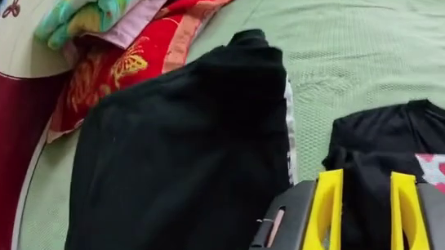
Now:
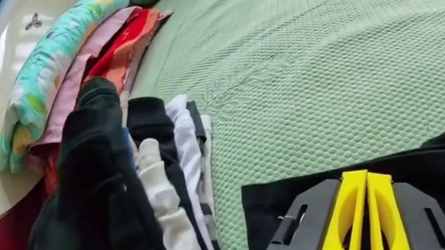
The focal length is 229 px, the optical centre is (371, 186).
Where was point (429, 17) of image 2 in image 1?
[440, 89]
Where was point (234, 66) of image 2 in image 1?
[310, 70]
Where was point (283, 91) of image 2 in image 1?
[347, 102]
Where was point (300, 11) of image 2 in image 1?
[360, 52]
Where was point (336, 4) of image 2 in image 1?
[385, 58]
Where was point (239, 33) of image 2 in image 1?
[312, 47]
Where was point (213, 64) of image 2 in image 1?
[290, 60]
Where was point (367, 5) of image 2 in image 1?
[404, 67]
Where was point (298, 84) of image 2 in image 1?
[357, 102]
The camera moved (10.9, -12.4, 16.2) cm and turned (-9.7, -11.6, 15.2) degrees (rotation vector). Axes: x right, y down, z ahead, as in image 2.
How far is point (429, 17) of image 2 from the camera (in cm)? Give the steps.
In image 1: (440, 89)
Lens distortion: too large to triangulate
Depth ≈ 32.3 cm
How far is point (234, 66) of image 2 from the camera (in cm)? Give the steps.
In image 1: (310, 70)
Lens distortion: too large to triangulate
Depth ≈ 33.1 cm
